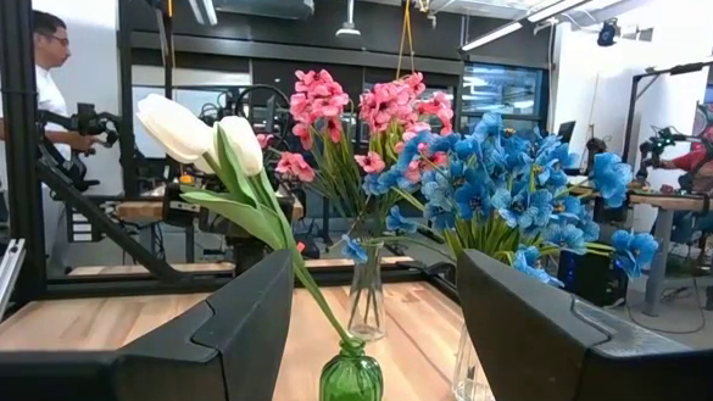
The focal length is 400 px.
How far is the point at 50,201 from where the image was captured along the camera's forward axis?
67.2 cm

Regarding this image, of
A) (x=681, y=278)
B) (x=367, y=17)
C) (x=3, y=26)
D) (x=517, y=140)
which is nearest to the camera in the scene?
(x=517, y=140)

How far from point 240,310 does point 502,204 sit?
248mm

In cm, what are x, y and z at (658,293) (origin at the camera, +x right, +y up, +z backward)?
(215.0, -65.9, -284.6)

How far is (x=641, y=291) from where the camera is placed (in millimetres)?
3111

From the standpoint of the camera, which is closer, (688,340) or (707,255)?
(688,340)

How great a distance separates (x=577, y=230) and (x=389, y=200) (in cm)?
24.1

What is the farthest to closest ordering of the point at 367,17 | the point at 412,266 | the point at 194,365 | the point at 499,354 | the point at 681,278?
the point at 367,17
the point at 681,278
the point at 412,266
the point at 499,354
the point at 194,365

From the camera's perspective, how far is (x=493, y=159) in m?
0.288

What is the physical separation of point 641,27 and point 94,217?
5.326 metres

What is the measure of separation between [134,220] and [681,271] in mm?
3615

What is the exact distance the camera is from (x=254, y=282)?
0.083 metres

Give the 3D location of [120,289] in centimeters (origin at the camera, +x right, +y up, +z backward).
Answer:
(-41.8, -15.7, -68.7)

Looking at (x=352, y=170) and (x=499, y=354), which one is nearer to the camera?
(x=499, y=354)

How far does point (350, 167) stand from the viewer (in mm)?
496

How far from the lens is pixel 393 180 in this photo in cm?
40.9

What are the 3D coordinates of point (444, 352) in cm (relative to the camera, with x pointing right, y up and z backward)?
(12.1, -21.0, -54.8)

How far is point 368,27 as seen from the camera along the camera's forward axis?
14.729ft

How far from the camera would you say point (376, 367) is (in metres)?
0.398

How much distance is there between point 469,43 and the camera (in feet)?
15.697

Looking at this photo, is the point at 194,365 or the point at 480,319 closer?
the point at 194,365

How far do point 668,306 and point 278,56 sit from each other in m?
4.099

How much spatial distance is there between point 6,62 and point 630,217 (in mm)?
3799
